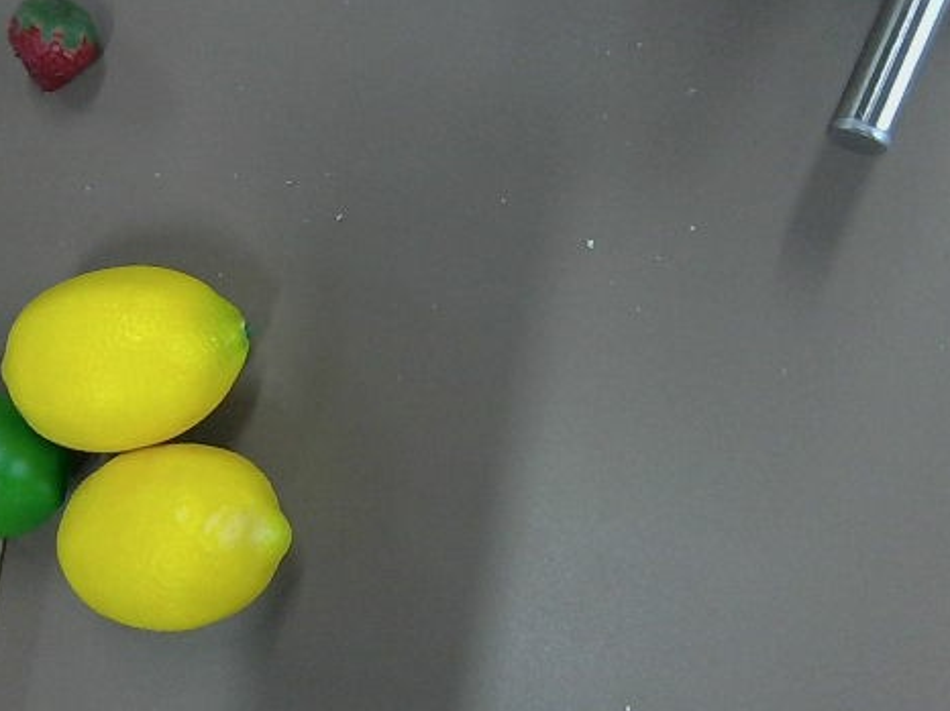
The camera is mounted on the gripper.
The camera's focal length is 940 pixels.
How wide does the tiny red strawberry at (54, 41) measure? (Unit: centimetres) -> Approx. 3.2 centimetres.
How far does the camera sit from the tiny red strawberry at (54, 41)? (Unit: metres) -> Approx. 0.356 metres.
